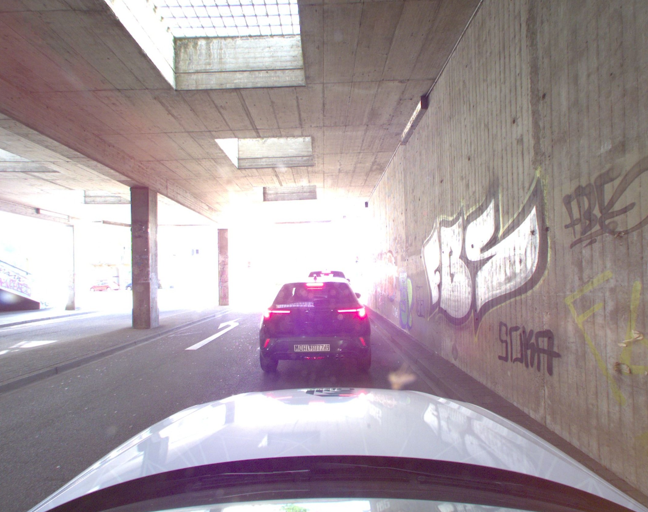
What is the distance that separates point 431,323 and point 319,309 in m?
2.55

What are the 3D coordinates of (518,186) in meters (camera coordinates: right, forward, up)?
(2.05, 3.15, 0.71)

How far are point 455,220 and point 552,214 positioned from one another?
6.53 feet

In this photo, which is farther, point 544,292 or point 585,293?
point 544,292

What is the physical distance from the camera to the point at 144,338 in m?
7.16

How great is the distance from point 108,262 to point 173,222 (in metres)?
40.7

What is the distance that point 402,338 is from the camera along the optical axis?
6600mm

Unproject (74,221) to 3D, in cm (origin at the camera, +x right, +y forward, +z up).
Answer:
(-1327, 1603, 172)

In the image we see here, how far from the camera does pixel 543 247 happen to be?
2750 mm

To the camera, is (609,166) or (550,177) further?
(550,177)

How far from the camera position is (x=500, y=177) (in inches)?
137

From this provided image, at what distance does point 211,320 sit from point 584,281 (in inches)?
416

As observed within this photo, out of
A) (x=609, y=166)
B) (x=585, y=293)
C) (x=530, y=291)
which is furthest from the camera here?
(x=530, y=291)

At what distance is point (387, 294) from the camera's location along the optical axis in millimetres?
9802

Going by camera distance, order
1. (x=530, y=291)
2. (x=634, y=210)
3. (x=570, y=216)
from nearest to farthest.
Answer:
(x=634, y=210) → (x=570, y=216) → (x=530, y=291)

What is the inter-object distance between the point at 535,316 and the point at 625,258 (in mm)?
1017

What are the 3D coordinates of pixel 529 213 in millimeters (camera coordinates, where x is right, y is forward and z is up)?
(2030, 2945, 401)

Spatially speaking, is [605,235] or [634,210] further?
[605,235]

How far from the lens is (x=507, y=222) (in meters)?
3.31

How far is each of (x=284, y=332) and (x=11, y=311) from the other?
1885cm

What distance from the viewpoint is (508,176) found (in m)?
3.32

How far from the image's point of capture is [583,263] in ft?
7.69

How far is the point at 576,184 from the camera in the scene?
2438 mm
